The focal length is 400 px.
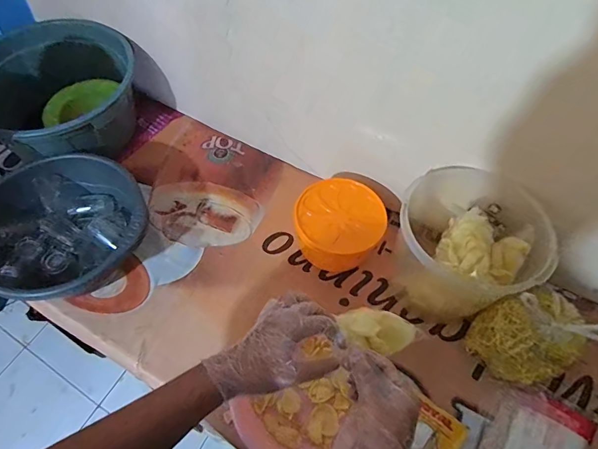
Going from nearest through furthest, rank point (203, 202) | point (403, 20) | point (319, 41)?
point (403, 20), point (319, 41), point (203, 202)

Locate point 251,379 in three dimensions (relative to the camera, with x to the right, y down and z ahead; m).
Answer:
(-0.056, 0.179, 0.456)

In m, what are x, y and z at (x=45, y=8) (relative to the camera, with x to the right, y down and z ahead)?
(-0.694, -0.591, 1.024)

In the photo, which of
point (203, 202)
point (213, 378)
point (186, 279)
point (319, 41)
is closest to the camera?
point (213, 378)

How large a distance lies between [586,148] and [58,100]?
1.221 m

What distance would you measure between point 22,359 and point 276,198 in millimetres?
1254

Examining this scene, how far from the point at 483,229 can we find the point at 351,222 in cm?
25.9

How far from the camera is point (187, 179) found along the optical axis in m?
1.034

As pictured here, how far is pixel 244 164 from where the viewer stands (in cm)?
107.5

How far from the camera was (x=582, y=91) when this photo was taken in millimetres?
653

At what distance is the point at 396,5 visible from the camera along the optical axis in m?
0.687

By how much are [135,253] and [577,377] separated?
0.941 metres

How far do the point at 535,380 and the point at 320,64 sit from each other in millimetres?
725

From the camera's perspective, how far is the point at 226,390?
1.467 ft

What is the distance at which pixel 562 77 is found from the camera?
0.661 m

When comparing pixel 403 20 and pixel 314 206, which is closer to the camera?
pixel 403 20

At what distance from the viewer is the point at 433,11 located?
68.2 cm

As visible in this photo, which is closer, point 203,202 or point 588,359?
point 588,359

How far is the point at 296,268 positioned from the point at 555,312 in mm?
488

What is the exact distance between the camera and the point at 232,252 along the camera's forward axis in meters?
0.924

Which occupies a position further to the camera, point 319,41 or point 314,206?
point 314,206

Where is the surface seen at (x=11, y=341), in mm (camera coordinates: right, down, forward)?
(-1139, 463, 1464)

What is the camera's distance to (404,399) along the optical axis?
0.474 m
